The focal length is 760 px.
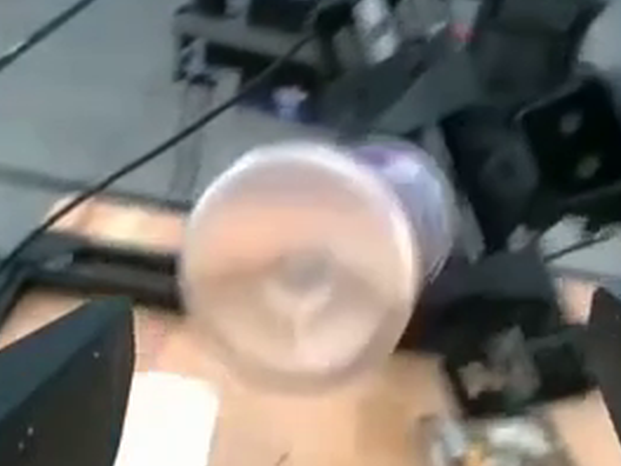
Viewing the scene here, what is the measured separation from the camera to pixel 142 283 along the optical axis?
0.69 m

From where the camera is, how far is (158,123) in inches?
124.68

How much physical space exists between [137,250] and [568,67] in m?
0.48

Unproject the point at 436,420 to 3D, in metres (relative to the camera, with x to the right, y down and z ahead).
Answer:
(0.095, 0.142, 0.597)

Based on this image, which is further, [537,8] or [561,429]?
[561,429]

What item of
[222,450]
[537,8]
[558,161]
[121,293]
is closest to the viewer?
[558,161]

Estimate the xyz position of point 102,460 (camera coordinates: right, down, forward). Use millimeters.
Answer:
(-26, 28, 95)

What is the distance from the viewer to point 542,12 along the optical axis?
0.36m

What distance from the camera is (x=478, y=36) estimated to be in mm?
376

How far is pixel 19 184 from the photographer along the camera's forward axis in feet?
8.43

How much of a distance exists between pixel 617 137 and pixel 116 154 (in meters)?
2.71

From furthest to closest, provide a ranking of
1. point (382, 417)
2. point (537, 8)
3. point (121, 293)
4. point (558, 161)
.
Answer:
point (121, 293) > point (382, 417) > point (537, 8) > point (558, 161)

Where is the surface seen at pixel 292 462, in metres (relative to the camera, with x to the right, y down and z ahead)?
(-0.014, 0.166, 0.566)

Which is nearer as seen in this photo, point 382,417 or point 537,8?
point 537,8

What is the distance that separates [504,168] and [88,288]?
468 mm

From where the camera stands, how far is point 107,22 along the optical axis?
4.24m

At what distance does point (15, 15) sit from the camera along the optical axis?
4117 millimetres

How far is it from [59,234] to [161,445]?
0.34 meters

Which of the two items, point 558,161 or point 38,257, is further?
point 38,257

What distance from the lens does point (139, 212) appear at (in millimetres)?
824

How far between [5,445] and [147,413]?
1.405 feet

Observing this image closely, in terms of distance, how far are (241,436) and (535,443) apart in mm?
229

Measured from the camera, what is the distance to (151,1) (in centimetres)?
475.8
